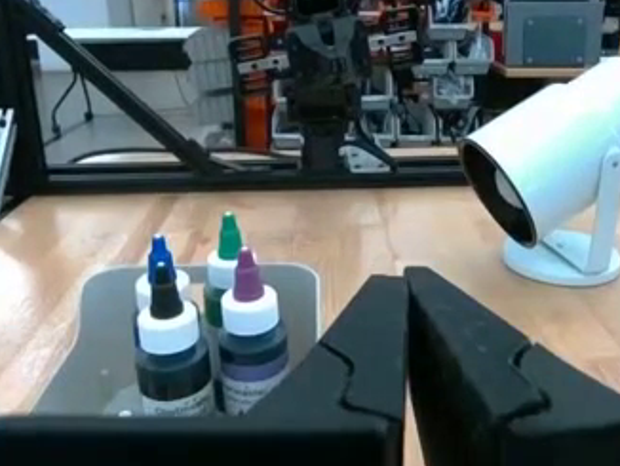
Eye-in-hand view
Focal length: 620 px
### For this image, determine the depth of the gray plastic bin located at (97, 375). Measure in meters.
Roughly 0.396 m.

